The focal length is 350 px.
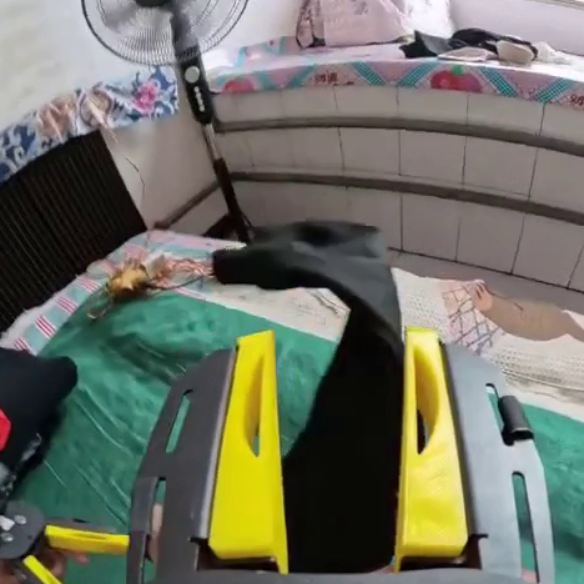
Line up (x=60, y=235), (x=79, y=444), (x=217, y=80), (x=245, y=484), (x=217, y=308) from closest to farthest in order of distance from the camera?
(x=245, y=484) → (x=79, y=444) → (x=217, y=308) → (x=60, y=235) → (x=217, y=80)

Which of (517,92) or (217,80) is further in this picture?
(217,80)

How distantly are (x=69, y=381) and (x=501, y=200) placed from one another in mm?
1373

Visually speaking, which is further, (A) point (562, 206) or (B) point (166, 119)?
(B) point (166, 119)

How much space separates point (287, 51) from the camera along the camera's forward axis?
1919 mm

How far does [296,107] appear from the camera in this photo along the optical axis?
50.72 inches

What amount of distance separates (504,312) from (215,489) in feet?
2.276

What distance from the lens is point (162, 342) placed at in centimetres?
73.6

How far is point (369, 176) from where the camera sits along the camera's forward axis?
1316mm

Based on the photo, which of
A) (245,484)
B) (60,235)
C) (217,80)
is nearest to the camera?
(245,484)

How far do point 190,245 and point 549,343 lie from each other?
3.164ft

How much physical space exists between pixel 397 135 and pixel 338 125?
0.748ft

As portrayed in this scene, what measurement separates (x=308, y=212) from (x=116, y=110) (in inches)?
35.59

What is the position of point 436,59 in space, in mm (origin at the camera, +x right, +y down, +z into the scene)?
(445, -803, 987)

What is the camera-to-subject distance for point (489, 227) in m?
1.156

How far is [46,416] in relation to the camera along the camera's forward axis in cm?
62.8

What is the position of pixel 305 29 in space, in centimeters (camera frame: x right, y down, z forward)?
(1.7, -163.4, 187.7)

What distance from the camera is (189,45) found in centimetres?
92.6

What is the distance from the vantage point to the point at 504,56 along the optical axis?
922 mm

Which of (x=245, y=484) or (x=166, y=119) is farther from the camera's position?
(x=166, y=119)

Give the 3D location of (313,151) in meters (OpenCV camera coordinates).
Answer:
(0.075, -0.571, 1.379)

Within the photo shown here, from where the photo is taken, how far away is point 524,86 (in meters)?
0.805

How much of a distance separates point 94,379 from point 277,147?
3.775ft
